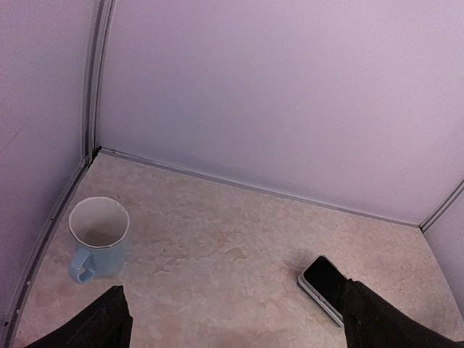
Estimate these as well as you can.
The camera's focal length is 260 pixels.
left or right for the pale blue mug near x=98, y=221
left

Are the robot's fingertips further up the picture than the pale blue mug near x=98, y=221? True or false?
false

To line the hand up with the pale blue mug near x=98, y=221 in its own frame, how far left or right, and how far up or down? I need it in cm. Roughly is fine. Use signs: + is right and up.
[-20, -12]

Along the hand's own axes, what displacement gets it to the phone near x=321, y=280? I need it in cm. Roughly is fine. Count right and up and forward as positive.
[+17, -28, +24]

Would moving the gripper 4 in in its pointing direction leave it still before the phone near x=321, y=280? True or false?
true

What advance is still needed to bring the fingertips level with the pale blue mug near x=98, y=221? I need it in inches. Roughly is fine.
8

